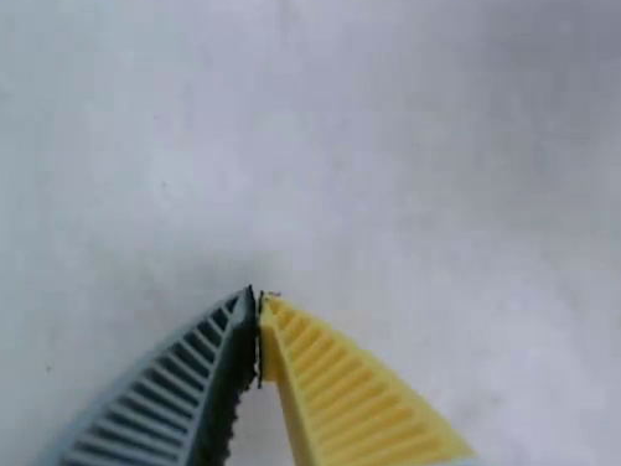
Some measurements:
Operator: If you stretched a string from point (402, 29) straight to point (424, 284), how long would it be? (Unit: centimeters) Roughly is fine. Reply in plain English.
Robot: 7 cm or so.
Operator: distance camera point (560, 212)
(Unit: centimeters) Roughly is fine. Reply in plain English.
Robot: Roughly 15 cm from the viewpoint.
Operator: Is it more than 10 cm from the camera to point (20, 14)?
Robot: yes
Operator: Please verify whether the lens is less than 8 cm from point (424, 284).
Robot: no
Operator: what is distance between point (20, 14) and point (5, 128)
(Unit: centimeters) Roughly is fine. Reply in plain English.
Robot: Best guess: 3 cm.
